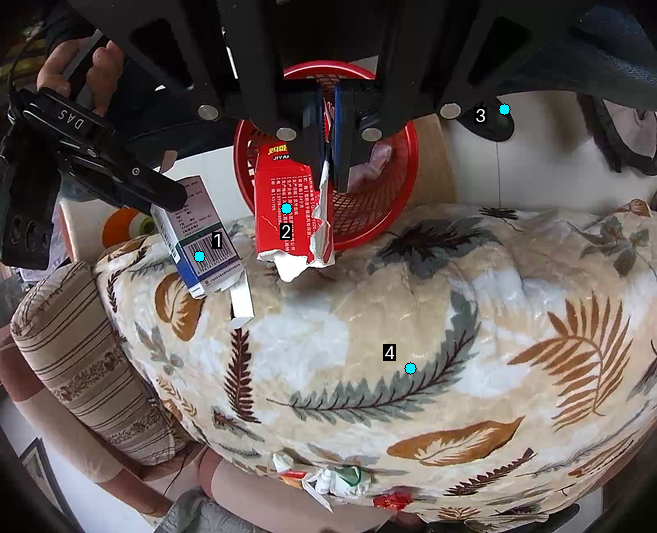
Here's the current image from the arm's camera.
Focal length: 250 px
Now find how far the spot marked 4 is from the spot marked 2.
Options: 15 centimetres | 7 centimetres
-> 15 centimetres
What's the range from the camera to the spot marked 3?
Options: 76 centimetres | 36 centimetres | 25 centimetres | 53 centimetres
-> 36 centimetres
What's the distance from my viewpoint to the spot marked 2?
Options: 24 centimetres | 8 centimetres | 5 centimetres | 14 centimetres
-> 14 centimetres
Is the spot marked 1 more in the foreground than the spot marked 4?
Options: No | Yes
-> Yes
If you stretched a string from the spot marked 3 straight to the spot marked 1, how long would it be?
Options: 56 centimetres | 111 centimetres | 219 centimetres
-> 56 centimetres
